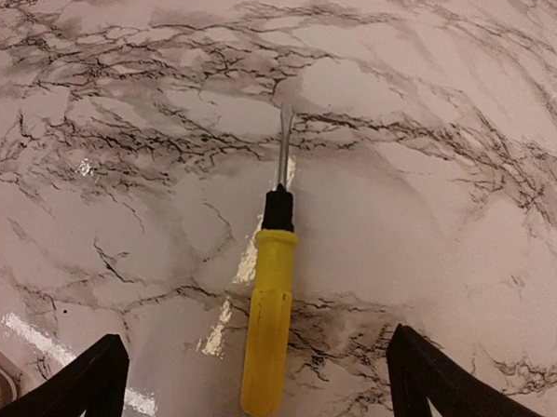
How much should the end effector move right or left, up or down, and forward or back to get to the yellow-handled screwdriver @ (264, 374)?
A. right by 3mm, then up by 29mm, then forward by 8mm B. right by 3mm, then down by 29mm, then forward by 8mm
B

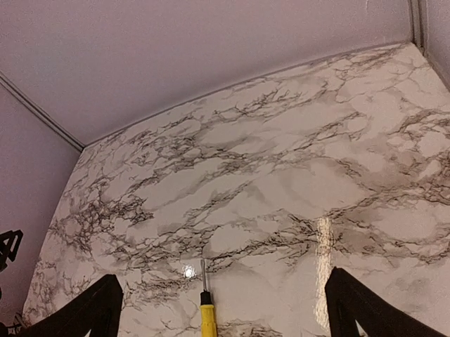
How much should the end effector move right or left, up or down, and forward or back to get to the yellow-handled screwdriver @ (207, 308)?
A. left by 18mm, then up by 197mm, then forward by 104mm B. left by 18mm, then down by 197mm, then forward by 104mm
B

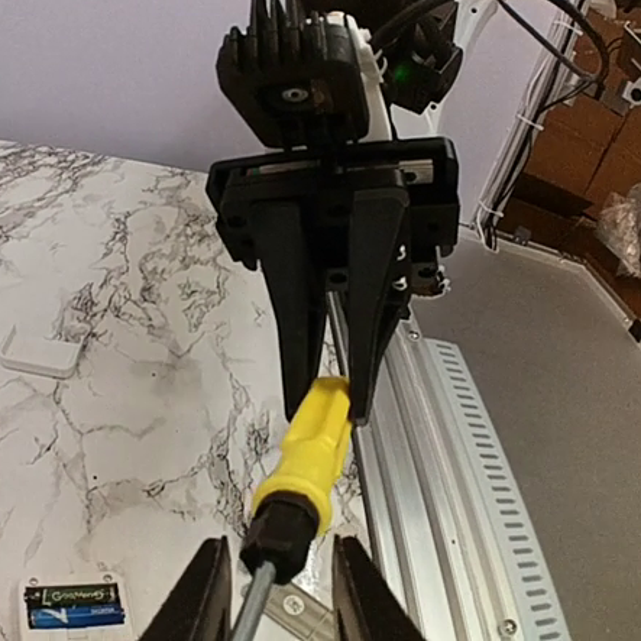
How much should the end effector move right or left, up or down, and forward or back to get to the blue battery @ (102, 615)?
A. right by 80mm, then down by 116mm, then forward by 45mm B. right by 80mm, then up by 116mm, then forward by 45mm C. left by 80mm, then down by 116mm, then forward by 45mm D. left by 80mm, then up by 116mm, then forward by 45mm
C

